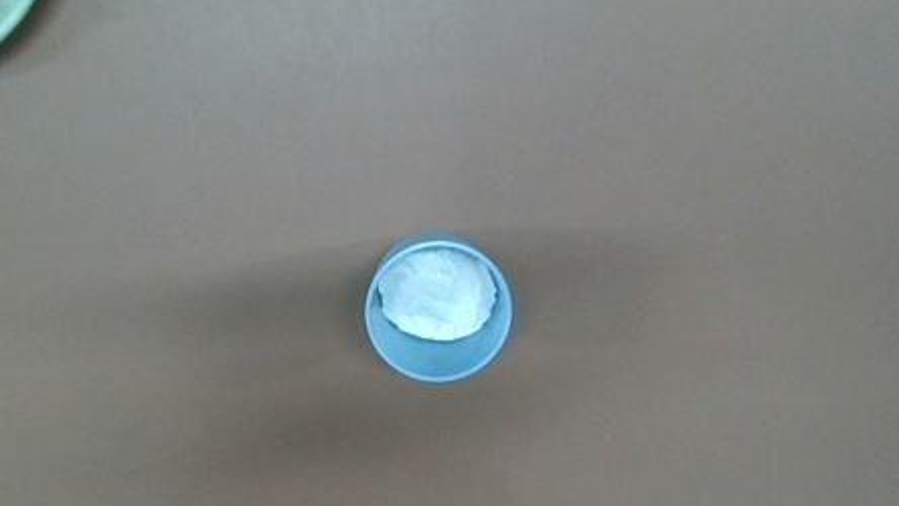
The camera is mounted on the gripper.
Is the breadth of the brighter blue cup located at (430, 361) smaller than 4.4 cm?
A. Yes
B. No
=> B
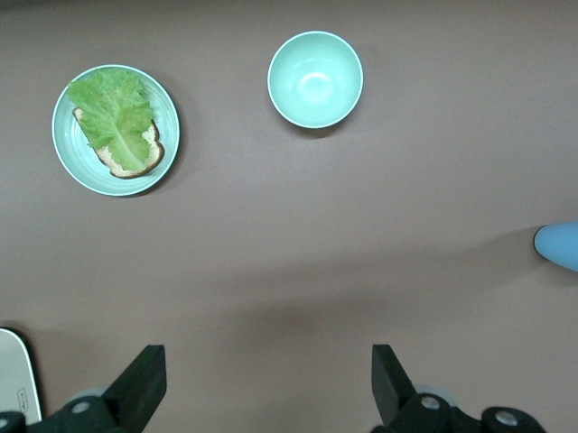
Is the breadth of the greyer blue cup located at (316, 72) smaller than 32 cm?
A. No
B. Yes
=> B
